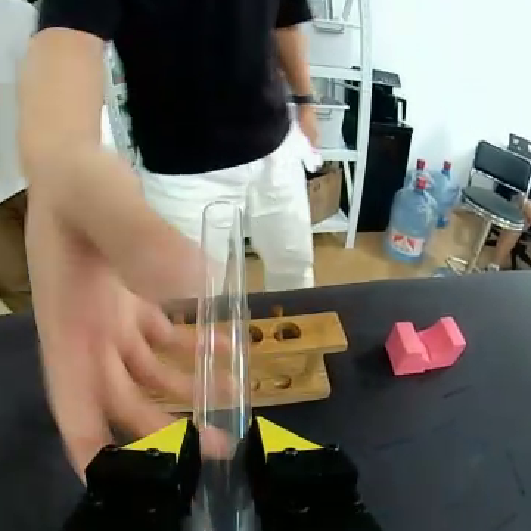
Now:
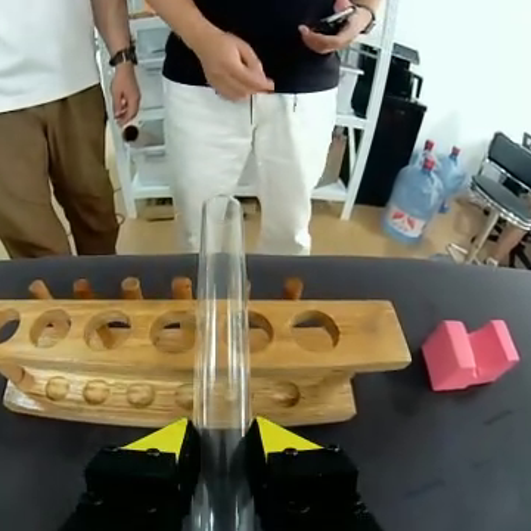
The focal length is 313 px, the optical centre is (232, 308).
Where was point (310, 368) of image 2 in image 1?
[284, 352]
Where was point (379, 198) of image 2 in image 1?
[379, 223]
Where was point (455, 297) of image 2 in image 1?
[417, 305]
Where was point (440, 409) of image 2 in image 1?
[402, 388]
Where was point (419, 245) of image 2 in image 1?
[422, 263]
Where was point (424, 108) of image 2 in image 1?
[410, 130]
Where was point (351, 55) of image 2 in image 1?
[337, 90]
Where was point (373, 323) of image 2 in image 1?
[323, 326]
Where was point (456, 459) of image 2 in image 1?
[418, 423]
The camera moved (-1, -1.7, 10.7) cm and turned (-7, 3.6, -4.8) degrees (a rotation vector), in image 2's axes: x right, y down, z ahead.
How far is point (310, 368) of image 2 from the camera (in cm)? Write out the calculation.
Match in image 1: (284, 352)
Lens distortion: small
Without the rotation = (284, 352) rotated by (7, -3.6, 4.8) degrees = (261, 317)
Shift in y = 317 - 368 = -51 px
Pixels from centre = 317 - 308 = 9 px
Depth = (focal length * move down - pixels from centre * move ahead) / shift = (313 * (-1.7) - 9 * 10.7) / (-51) = (-532.1 - 96.3) / (-51) = -628.4 / (-51) = 12.3 cm
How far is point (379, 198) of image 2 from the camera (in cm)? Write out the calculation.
Match in image 1: (379, 223)
Lens distortion: too large to triangulate
Depth by eye ≈ 161.1 cm
